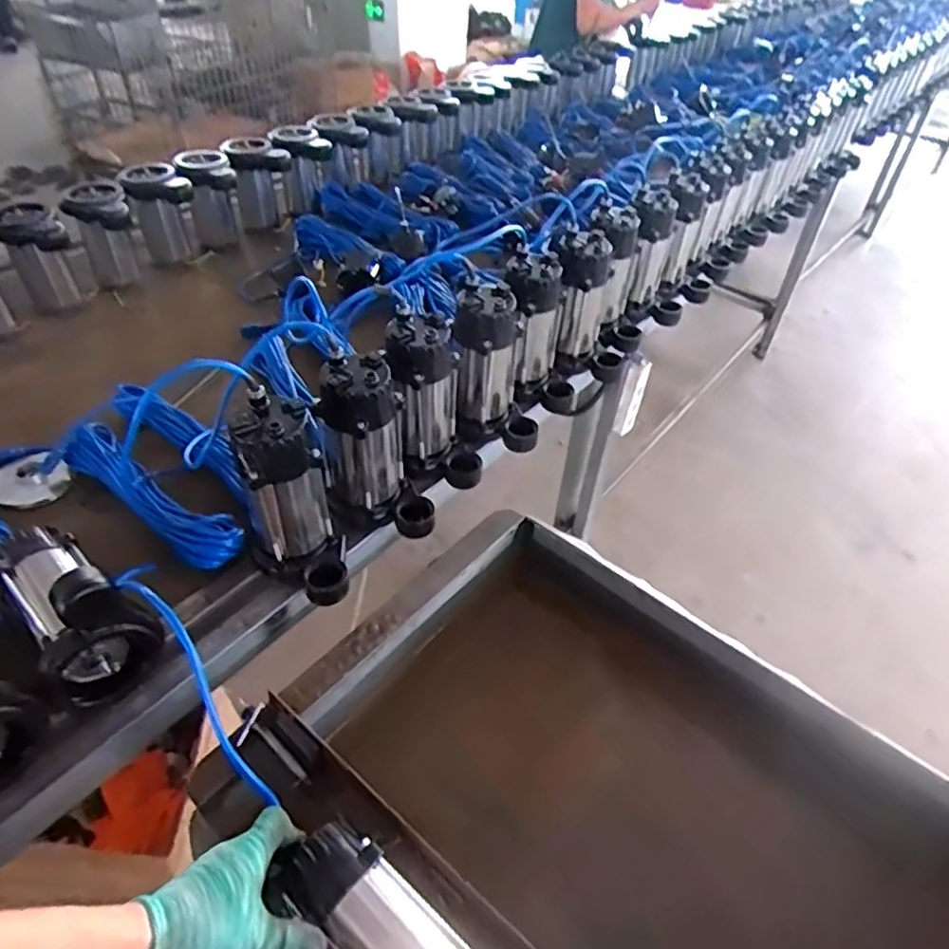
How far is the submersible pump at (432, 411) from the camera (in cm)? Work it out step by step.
Endpoints: (410, 312), (448, 483)
True size ≈ 25.7 cm
Size in the image = √((448 − 410)² + (483 − 312)²) = 175 px
Focal length ≈ 660 px
Depth = focal length × true size ÷ size in the image = 660 × 25.7 ÷ 175 = 96.9 cm
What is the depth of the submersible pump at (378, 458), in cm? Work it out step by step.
Endpoints: (353, 355), (407, 538)
True size ≈ 25.4 cm
Size in the image = √((407 − 353)² + (538 − 355)²) = 191 px
Depth = focal length × true size ÷ size in the image = 660 × 25.4 ÷ 191 = 87.8 cm
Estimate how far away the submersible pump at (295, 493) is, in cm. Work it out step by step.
Endpoints: (260, 384), (314, 605)
True size ≈ 28.0 cm
Size in the image = √((314 − 260)² + (605 − 384)²) = 228 px
Depth = focal length × true size ÷ size in the image = 660 × 28.0 ÷ 228 = 81.1 cm
